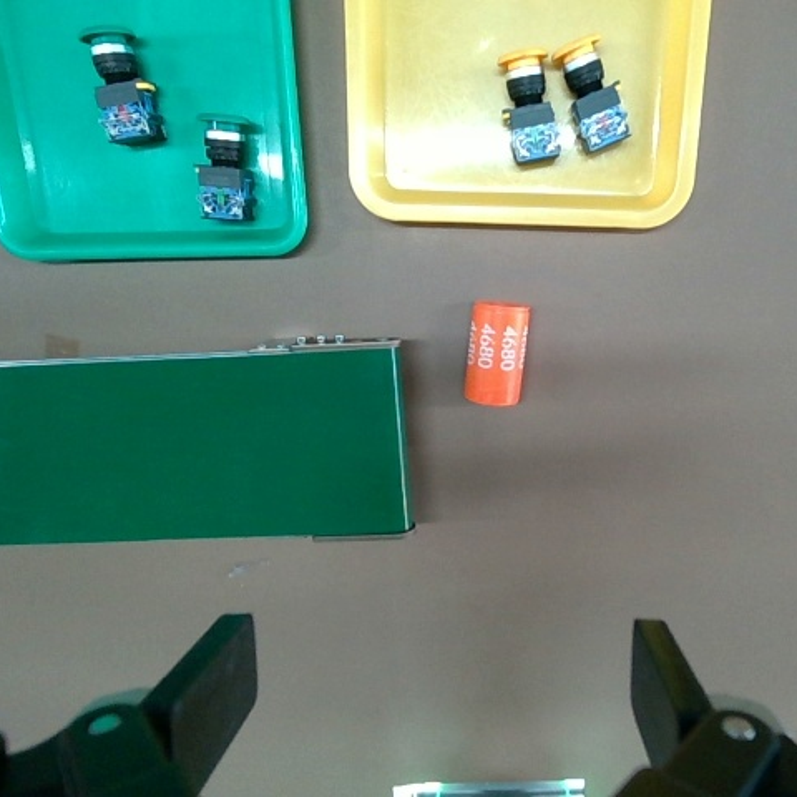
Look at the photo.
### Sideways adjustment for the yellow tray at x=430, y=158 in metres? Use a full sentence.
For the fingers to line up with the yellow tray at x=430, y=158, the hand should shift 0.035 m left.

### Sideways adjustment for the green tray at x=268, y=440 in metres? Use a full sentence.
For the fingers to line up with the green tray at x=268, y=440, the hand should shift 0.161 m left.

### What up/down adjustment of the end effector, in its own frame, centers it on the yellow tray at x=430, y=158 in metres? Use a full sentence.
The up/down offset of the yellow tray at x=430, y=158 from the tool axis, in the end effector's frame, is 0.213 m up.

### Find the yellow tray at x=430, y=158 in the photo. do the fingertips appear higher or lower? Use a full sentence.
The fingertips are lower in the photo.

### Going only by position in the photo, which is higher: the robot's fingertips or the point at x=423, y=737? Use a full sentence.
The robot's fingertips are higher in the photo.

